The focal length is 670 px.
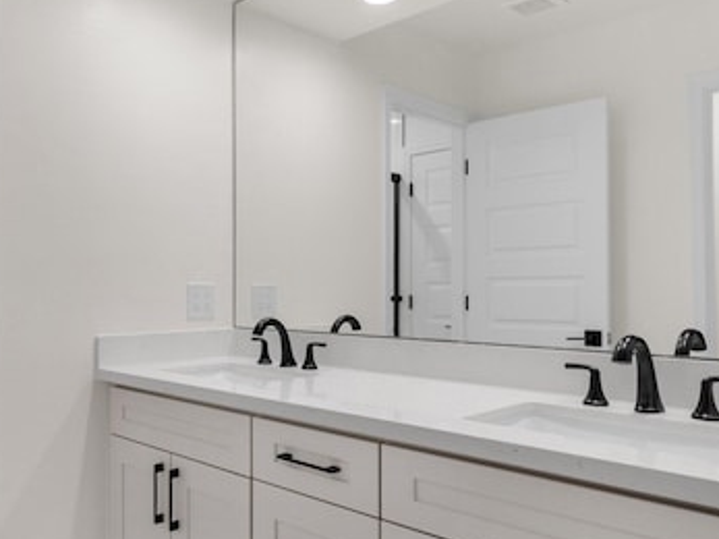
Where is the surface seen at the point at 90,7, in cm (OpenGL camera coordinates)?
(-85, 82, -203)

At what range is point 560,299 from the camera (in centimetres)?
168

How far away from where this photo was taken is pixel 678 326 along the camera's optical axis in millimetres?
1523

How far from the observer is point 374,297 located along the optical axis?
2.08 meters

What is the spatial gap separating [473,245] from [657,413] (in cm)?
60

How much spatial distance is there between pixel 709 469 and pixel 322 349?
4.43 ft

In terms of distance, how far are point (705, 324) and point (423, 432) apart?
68cm

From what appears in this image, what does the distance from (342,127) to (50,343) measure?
114 cm

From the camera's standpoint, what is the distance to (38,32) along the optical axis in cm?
190

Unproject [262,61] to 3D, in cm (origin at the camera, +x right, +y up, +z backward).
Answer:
(-36, 75, -243)

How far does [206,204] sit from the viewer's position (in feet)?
7.71

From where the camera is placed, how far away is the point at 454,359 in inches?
73.4

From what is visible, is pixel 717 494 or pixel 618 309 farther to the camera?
pixel 618 309

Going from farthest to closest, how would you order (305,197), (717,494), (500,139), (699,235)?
(305,197) → (500,139) → (699,235) → (717,494)

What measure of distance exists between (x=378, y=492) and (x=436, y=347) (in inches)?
26.2

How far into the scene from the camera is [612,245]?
1609 millimetres

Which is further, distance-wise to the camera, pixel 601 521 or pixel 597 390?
pixel 597 390

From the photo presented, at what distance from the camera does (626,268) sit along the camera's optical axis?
1595 mm

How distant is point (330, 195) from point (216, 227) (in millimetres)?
442

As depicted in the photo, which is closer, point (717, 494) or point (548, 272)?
point (717, 494)

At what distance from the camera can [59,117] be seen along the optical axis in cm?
194

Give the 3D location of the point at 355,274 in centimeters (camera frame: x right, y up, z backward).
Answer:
(-2, -2, -214)

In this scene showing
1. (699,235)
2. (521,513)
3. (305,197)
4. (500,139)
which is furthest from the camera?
(305,197)
